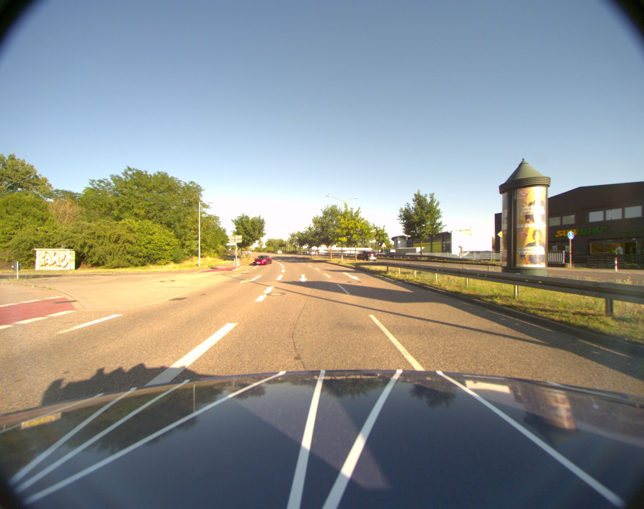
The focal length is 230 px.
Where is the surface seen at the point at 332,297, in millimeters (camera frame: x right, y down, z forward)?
(345, 1594, 8866)

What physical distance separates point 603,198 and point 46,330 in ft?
129

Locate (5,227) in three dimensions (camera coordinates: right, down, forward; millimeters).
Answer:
(-32895, -3006, 23379)

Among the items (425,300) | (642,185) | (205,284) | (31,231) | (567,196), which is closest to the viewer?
(425,300)

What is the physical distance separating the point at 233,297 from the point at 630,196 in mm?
35184

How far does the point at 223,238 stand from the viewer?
74.3 meters

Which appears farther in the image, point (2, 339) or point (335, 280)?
point (335, 280)

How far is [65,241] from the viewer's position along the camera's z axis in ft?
75.3

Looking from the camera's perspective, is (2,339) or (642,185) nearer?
(2,339)

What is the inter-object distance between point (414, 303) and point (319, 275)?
10298mm

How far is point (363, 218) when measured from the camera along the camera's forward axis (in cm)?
2941

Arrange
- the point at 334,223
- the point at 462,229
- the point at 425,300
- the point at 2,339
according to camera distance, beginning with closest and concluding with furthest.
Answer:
the point at 2,339 < the point at 425,300 < the point at 334,223 < the point at 462,229

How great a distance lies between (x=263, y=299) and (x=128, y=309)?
167 inches

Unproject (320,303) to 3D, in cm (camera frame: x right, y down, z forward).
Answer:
(-8, 163, 801)

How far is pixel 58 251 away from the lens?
21980 millimetres

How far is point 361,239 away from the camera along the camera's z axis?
28.8 m

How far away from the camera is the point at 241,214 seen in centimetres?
3831

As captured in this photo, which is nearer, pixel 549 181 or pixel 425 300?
pixel 425 300

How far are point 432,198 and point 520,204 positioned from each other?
23220 mm

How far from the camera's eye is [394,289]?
401 inches

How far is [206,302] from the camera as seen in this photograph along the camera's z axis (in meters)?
8.25

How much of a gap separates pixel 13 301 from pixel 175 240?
23.6 meters

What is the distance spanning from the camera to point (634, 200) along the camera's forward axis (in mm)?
20876
